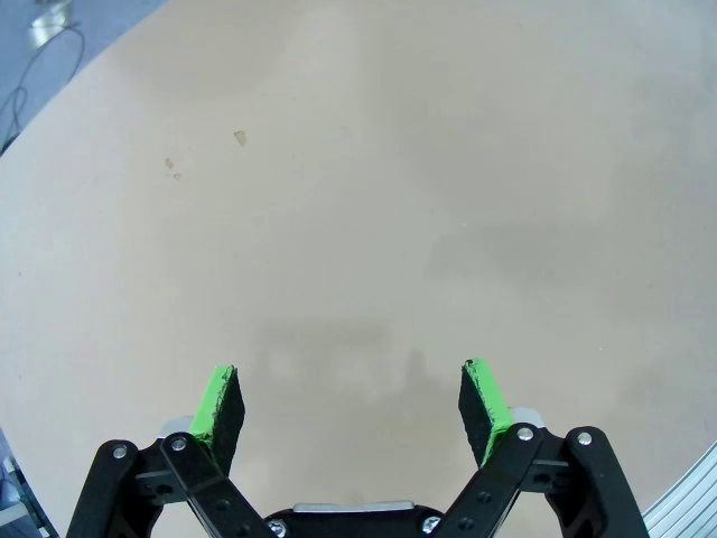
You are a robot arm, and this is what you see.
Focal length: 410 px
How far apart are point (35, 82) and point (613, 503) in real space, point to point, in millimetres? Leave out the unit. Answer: 1901
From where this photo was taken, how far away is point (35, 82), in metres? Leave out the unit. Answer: 1.120
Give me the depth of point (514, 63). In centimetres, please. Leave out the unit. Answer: 25.3
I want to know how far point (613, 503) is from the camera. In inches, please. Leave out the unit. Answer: 2.7
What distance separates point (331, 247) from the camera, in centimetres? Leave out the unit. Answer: 25.5
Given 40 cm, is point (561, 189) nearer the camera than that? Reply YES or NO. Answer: YES
